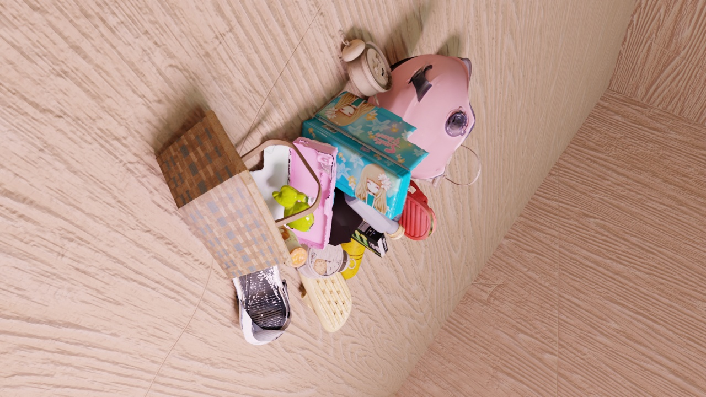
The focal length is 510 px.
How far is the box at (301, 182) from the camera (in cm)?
91.9
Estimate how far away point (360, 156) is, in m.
0.843
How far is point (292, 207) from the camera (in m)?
0.854
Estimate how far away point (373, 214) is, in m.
0.962
